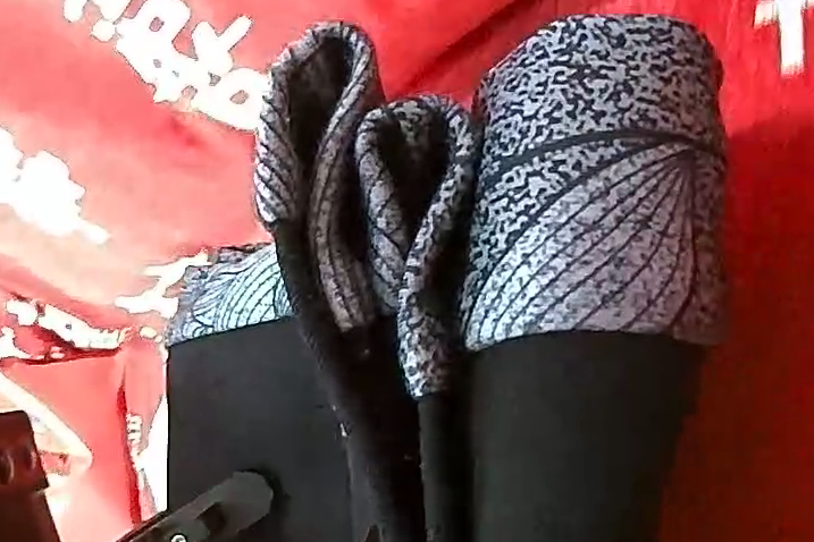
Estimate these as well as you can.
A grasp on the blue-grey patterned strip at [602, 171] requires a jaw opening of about 4 cm.
